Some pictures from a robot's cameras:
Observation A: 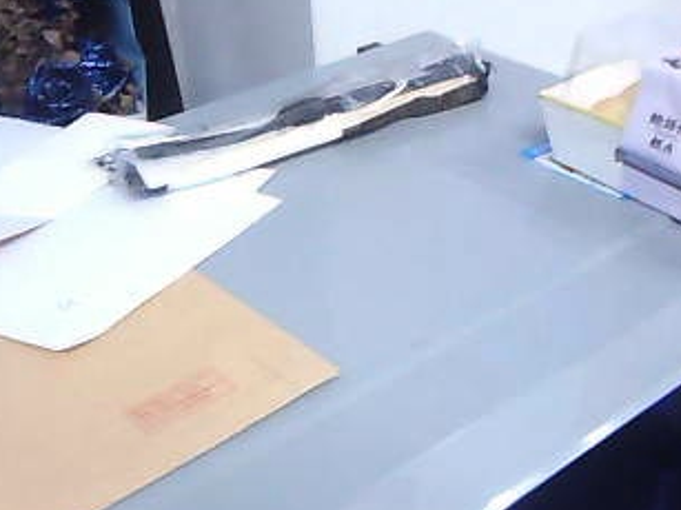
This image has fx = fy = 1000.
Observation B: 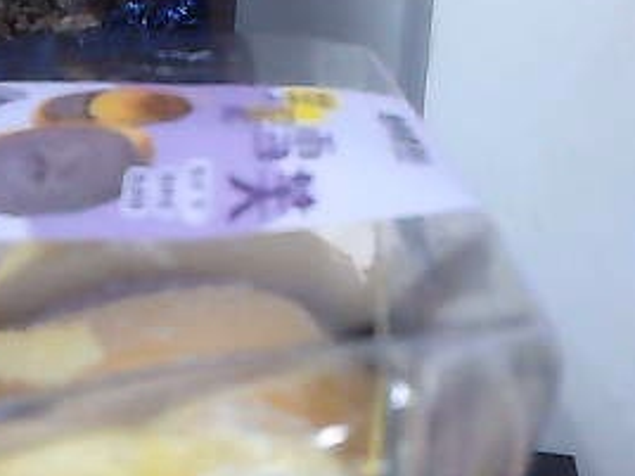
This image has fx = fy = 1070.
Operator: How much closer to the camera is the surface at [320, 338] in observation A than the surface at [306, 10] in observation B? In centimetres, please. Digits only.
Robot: 36.0
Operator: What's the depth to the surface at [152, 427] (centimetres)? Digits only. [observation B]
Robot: 6.6
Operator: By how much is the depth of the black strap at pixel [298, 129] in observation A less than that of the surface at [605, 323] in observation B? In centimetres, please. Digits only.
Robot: 10.7
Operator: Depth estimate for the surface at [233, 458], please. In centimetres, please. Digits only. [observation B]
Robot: 6.4
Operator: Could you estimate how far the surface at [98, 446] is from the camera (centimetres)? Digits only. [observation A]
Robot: 32.5
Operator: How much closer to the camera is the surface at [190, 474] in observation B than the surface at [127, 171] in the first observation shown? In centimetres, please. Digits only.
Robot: 41.6
